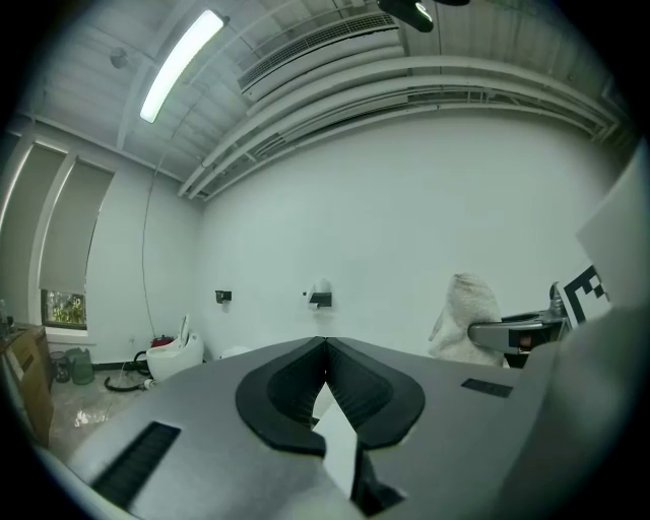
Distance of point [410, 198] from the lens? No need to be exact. Looking through the camera, point [410, 198] is about 92 cm away.
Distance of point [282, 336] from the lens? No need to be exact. Looking through the camera, point [282, 336] is about 114 cm away.
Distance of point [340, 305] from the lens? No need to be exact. Looking through the camera, point [340, 305] is about 100 cm away.
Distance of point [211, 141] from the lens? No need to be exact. Looking through the camera, point [211, 141] is about 145 cm away.
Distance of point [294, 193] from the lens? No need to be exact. Looking through the camera, point [294, 193] is about 135 cm away.
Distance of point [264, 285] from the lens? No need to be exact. Looking through the camera, point [264, 285] is about 131 cm away.
